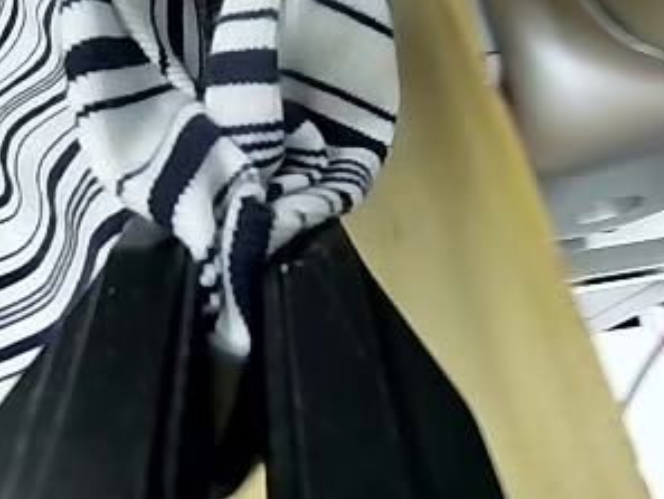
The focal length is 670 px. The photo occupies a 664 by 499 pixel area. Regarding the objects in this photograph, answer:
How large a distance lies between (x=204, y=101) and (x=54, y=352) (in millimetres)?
35

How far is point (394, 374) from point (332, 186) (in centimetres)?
2.7

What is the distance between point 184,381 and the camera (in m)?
0.063

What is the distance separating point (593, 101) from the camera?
195 millimetres

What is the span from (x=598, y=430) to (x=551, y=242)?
4.6 centimetres

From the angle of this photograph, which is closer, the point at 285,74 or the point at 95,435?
the point at 95,435

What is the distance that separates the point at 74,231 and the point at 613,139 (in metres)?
0.152

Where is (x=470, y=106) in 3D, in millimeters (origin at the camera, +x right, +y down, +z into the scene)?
(40, -42, 198)

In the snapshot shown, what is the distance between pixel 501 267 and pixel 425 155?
0.036 meters

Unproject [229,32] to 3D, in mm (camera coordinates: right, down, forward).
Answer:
(-13, -27, 80)

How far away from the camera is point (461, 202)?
188 millimetres

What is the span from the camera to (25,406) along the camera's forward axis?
61 mm

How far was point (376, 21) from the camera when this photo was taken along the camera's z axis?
9.2cm

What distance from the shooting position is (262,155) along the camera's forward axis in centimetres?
7.8

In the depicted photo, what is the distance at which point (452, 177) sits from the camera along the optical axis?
0.623 ft

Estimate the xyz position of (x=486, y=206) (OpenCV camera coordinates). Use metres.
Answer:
(0.041, -0.012, 0.188)

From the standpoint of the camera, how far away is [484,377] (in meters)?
0.173

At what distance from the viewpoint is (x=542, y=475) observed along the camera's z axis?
167mm

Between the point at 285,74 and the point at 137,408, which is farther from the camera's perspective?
the point at 285,74

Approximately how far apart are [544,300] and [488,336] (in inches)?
0.70
